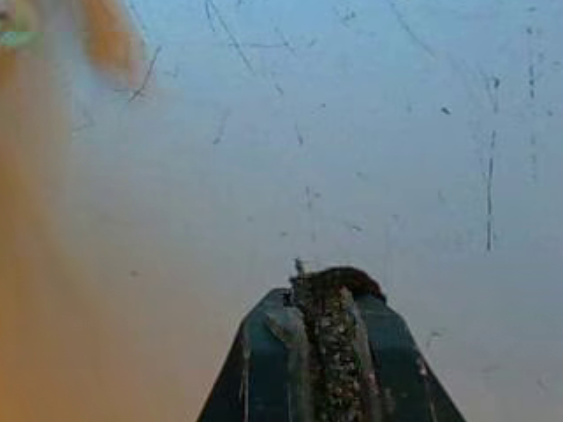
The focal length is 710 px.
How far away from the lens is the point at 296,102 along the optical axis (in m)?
0.17

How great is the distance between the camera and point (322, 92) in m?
0.16

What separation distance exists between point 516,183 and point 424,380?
7.0cm

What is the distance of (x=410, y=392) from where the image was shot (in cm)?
8.1

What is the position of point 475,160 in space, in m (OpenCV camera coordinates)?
(0.039, -0.010, 0.145)

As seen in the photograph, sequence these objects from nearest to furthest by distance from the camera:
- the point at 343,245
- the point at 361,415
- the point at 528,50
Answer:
the point at 361,415 < the point at 528,50 < the point at 343,245

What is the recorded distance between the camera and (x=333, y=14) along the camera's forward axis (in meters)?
0.15

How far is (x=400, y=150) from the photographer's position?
0.506 feet

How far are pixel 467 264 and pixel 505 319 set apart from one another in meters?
0.01

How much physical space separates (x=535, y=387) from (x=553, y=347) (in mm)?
11

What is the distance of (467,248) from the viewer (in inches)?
6.01

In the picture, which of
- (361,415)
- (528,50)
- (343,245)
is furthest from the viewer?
(343,245)

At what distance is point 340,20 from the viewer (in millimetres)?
152

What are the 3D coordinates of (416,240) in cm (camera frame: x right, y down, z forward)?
(3.0, 0.6, 16.0)

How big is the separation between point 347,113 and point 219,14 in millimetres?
41

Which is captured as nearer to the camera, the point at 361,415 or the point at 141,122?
the point at 361,415

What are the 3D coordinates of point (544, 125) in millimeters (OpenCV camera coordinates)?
(48, -16, 134)

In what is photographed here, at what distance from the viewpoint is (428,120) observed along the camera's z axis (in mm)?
148

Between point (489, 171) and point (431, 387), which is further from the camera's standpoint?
point (489, 171)

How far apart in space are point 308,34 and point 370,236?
4.8 centimetres

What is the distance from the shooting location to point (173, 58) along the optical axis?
18.6 cm

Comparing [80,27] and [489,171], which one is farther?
[80,27]
